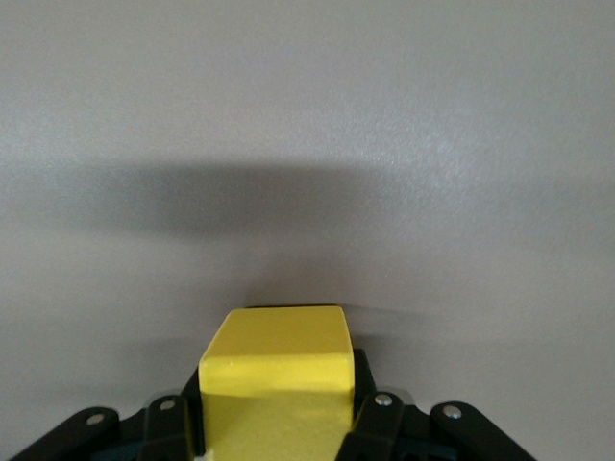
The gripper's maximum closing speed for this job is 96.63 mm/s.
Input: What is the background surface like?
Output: plain, smooth grey surface
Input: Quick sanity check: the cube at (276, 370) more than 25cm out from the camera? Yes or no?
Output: No
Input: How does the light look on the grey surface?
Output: The surface has a soft sheen with a blurry dark shadow band across it.
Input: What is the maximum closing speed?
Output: The maximum closing speed is 96.63 mm/s.
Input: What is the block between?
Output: two black gripper fingers
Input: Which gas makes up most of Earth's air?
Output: nitrogen
